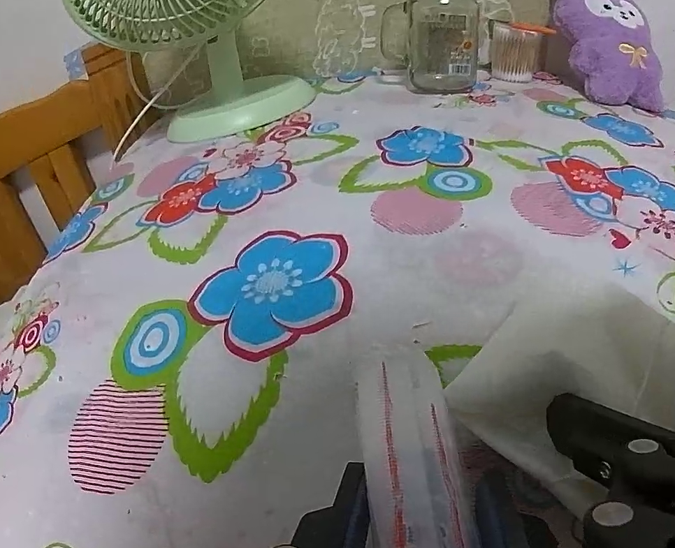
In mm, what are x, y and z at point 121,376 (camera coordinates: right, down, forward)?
(-106, 43, 185)

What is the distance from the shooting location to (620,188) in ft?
0.835

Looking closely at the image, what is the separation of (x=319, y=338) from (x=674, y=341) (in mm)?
135

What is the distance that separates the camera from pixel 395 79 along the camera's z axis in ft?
1.631

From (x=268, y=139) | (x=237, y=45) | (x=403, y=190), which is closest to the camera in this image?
(x=403, y=190)

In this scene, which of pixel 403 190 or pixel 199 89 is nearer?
pixel 403 190

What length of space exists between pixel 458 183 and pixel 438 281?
3.94 inches

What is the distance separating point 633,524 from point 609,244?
20.2 cm

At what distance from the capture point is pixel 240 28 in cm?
50.1

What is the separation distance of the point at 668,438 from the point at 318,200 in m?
0.237

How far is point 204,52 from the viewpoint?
0.516 meters

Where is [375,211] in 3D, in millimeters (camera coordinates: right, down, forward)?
(21, -37, 252)

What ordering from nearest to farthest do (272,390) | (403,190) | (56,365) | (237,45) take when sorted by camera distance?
(272,390) → (56,365) → (403,190) → (237,45)

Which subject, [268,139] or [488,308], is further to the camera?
[268,139]

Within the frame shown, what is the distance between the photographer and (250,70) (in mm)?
540

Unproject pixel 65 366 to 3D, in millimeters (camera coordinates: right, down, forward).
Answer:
(-152, 40, 199)

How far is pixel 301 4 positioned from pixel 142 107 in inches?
9.64

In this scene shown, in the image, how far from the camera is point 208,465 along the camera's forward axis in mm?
143

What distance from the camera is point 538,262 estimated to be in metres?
0.200

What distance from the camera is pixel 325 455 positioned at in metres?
0.139

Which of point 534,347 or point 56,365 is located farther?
point 56,365

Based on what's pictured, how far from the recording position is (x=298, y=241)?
0.790 feet

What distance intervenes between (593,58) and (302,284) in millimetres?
456
